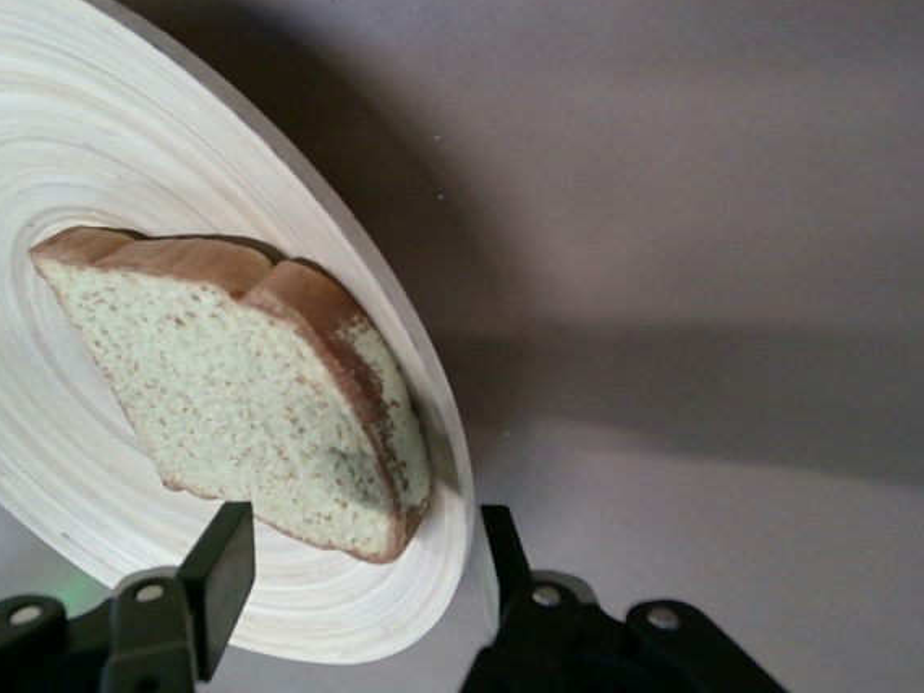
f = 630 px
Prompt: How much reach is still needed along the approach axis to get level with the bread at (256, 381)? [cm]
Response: approx. 1.2 cm

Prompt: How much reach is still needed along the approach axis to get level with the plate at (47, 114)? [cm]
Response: approx. 3.6 cm

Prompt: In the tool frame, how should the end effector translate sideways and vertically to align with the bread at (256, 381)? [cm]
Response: 3.1 cm left, then 3.8 cm up

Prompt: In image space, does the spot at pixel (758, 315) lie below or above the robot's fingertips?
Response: above

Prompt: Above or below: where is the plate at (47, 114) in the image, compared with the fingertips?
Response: above

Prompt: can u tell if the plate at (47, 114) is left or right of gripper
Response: left

